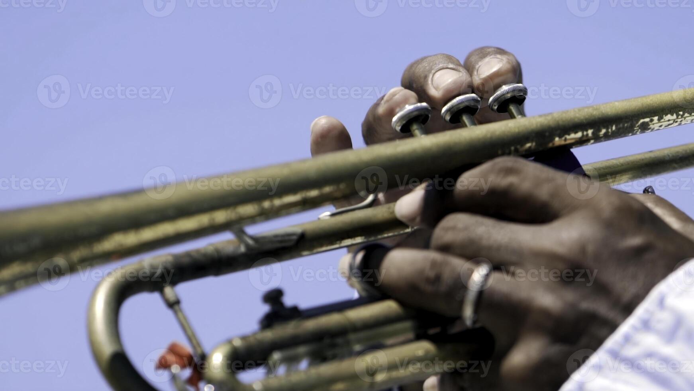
Depth-wise, of the surface at (x=519, y=148) and the surface at (x=13, y=263), the nearer is the surface at (x=13, y=263).
The camera sees the silver ring at (x=475, y=293) at a depth of thirteen inches.
The estimated depth of the surface at (x=210, y=206) from the camera is thirteen inches.
Along the camera's viewing axis, the surface at (x=556, y=327) is thirteen inches out.
